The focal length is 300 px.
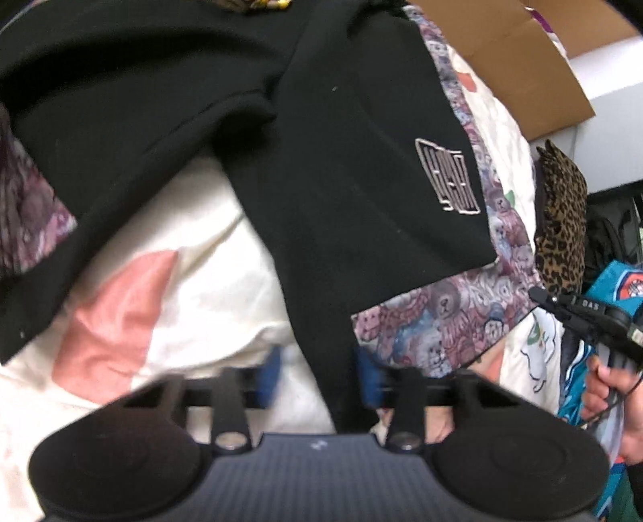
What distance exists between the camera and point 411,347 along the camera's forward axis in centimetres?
19.0

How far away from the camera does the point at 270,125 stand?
0.153 metres

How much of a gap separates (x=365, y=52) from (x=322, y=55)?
0.193ft

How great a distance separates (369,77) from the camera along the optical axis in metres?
0.213

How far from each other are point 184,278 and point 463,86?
51.2 centimetres

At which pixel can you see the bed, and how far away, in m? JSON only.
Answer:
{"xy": [201, 249], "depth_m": 0.136}

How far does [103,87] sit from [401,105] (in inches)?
9.76

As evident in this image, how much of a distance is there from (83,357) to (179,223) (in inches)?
3.21

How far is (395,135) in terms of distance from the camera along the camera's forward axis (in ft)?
0.727

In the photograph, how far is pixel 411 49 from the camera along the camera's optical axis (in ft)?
0.912

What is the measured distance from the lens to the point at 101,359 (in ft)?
0.348

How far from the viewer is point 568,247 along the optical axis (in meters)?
0.362

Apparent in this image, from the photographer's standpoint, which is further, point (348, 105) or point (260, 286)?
point (348, 105)

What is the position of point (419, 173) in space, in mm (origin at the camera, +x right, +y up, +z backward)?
(84, 91, -226)

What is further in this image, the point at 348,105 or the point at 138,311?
the point at 348,105

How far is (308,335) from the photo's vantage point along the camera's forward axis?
0.151 meters

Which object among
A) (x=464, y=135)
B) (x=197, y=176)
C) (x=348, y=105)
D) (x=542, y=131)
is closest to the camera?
(x=197, y=176)

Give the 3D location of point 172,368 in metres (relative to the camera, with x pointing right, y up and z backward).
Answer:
(-0.069, -0.041, -0.123)
